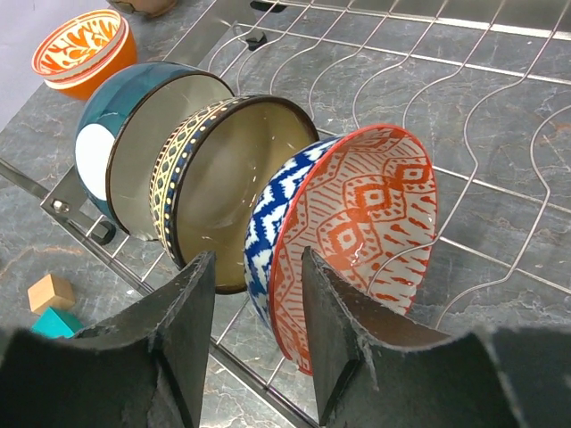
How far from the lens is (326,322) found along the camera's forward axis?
91 mm

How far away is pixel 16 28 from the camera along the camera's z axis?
21.67 inches

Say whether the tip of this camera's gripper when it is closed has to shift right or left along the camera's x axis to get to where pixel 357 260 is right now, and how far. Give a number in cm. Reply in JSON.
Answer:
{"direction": "right", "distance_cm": 5.1}

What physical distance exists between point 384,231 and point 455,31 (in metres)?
0.233

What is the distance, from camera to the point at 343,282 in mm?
106

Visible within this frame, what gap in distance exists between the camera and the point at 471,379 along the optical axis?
3.5 cm

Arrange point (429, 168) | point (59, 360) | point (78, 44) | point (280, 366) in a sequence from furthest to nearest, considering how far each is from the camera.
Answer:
point (78, 44), point (280, 366), point (429, 168), point (59, 360)

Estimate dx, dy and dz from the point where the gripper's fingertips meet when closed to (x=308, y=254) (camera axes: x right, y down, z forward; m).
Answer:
(0.019, -0.003, -0.013)

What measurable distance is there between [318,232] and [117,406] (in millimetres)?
166

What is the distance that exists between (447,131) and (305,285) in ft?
0.733

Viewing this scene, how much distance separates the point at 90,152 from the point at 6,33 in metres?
0.513

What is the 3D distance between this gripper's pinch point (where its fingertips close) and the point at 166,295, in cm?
5.7

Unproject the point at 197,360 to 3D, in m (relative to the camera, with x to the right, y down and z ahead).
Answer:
(-0.023, 0.039, 0.100)

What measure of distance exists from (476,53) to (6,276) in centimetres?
48.6

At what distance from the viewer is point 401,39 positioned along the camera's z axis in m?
0.362

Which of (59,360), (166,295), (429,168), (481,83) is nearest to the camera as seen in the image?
(59,360)

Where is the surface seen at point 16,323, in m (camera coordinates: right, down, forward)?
(-0.249, 0.101, 0.340)

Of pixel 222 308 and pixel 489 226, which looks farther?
pixel 222 308

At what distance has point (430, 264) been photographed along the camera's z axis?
0.843 feet

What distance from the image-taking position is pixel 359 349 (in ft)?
0.205

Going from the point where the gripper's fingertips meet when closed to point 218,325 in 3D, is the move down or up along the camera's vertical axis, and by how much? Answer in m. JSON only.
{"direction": "down", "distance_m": 0.064}

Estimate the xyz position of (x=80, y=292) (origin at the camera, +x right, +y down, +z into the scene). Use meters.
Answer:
(-0.184, 0.070, 0.334)

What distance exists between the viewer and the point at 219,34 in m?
0.458

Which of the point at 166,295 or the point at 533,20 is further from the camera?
the point at 533,20

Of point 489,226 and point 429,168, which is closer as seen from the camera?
point 429,168

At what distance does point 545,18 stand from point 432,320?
0.878 feet

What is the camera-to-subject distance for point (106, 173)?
0.650ft
